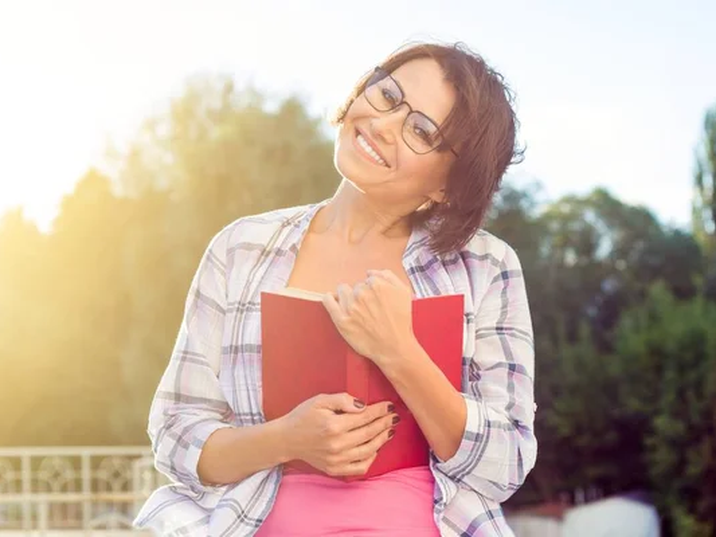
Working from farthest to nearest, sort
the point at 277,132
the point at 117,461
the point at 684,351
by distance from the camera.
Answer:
1. the point at 684,351
2. the point at 277,132
3. the point at 117,461

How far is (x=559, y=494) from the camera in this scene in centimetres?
1996

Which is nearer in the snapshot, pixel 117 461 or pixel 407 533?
pixel 407 533

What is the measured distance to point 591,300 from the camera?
21.1 metres

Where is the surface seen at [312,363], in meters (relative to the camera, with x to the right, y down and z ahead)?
(-0.04, 0.09, 1.02)

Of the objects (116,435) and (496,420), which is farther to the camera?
(116,435)

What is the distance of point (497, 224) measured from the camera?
19.3 m

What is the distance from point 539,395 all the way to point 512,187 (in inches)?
167

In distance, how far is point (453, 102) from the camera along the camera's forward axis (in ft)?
3.74

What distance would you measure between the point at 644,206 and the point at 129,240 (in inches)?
457

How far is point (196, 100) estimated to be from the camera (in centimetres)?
1643

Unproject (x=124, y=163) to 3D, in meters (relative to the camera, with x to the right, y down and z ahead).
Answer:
(-3.61, -1.63, 16.17)

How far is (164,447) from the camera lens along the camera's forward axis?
1.13 meters

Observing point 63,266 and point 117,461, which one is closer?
point 117,461

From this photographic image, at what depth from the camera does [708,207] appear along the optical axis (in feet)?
76.0

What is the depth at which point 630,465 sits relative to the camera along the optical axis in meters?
19.9

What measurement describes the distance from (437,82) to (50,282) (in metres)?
15.7

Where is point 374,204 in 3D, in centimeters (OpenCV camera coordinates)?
(2, -7, 120)

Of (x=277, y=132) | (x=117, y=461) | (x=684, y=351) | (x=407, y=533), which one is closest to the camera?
(x=407, y=533)

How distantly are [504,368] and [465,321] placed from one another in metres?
0.06

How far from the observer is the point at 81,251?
15.7 meters

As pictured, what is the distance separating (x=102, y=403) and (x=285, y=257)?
611 inches

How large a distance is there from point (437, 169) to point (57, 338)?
1552cm
